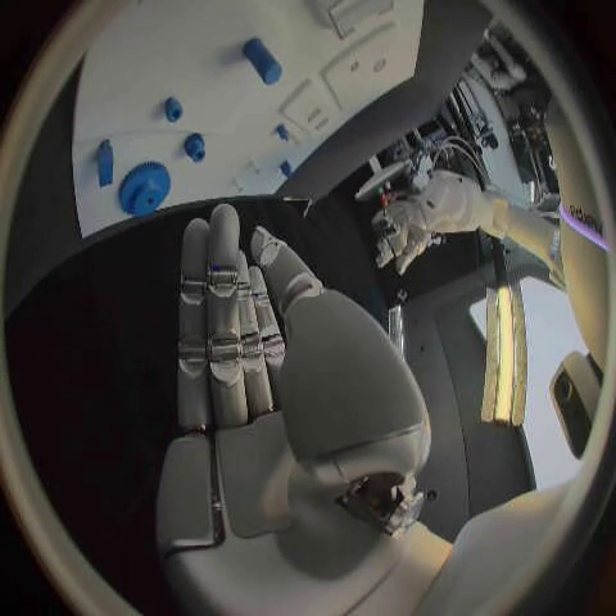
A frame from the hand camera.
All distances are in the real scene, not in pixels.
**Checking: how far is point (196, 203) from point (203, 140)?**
11.9cm.

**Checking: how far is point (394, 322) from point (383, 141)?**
239.6cm.

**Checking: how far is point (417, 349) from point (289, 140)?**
232.2cm.

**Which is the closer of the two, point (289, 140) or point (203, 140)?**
Point (203, 140).

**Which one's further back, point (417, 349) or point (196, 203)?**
Point (417, 349).

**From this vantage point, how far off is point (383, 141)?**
44.5cm.

